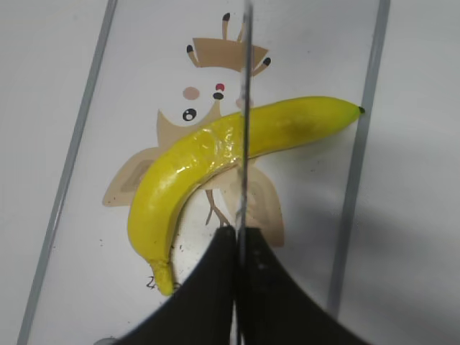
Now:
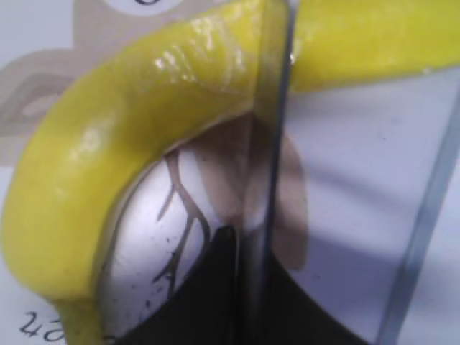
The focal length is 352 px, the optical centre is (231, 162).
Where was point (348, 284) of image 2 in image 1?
[312, 243]
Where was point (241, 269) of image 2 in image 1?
on the gripper
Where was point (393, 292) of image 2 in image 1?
[339, 246]
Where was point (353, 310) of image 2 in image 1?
[317, 257]
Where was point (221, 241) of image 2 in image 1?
on the gripper
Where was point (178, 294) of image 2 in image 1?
on the gripper
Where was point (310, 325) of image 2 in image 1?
on the gripper
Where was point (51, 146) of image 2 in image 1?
[160, 180]
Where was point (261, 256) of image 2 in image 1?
on the gripper
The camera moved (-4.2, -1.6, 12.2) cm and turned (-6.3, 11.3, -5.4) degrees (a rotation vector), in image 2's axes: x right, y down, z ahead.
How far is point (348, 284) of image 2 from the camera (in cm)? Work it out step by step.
In image 1: (312, 243)
Lens distortion: small
With the camera's turn undone = (312, 243) rotated by (6.3, -11.3, 5.4) degrees = (235, 205)
Parallax in x = 235 − 348 = -113 px
Pixels from centre = 235 − 231 = 4 px
Depth = (focal length × move right − pixels from centre × move ahead) / parallax = (352 × (-4.2) − 4 × 12.2) / (-113) = (-1478.4 − 48.8) / (-113) = -1527.2 / (-113) = 13.5 cm
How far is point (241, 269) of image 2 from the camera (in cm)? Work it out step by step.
In image 1: it moves with the camera, so can't triangulate
Depth ≈ 11.0 cm
